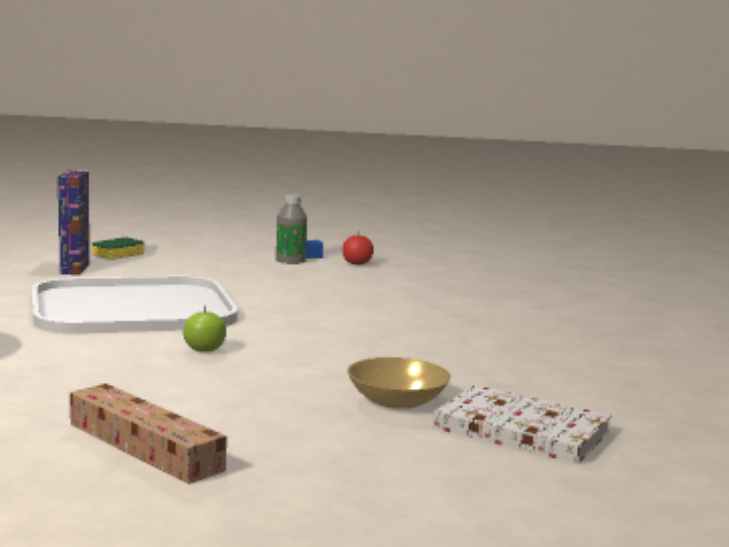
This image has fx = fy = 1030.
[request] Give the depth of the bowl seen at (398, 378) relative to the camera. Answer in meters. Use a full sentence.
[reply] Relative to the camera, the bowl seen at (398, 378) sits at a depth of 1.3 m.
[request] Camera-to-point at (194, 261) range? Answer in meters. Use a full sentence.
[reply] Measured from the camera, the point at (194, 261) is 2.0 m away.
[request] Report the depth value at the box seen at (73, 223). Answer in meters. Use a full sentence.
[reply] Seen from the camera, the box seen at (73, 223) lies at a depth of 1.8 m.
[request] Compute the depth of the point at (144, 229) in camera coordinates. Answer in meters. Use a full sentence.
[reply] From where the picture was taken, the point at (144, 229) is about 2.3 m away.
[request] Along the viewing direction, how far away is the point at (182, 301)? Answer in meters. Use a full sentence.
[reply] The camera is separated from the point at (182, 301) by 1.7 m.
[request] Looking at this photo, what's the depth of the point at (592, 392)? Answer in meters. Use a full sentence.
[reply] The z-distance from the camera to the point at (592, 392) is 1.3 m.
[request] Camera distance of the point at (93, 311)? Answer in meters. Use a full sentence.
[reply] The distance from the camera to the point at (93, 311) comes out to 1.6 m.
